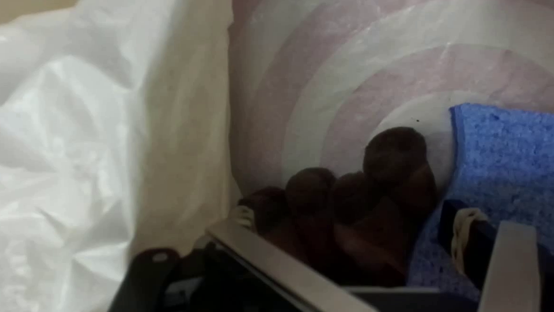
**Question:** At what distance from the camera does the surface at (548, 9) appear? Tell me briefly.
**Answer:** It's 15.4 centimeters away.

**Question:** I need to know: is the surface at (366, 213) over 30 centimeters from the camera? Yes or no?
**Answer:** No

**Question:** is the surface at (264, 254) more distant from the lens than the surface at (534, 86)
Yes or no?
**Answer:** No

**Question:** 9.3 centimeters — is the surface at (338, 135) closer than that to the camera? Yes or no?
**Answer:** No

